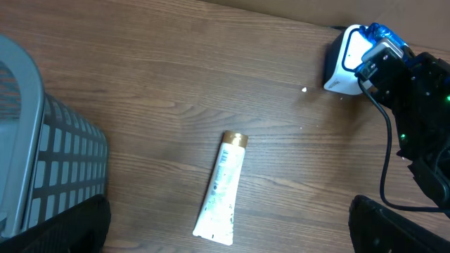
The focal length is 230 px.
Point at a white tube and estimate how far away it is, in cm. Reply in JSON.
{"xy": [213, 228], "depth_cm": 43.3}
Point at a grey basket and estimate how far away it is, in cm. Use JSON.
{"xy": [53, 145], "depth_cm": 24.1}
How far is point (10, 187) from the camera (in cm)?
17.6
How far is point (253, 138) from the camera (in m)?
0.49
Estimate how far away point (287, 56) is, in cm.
52.8
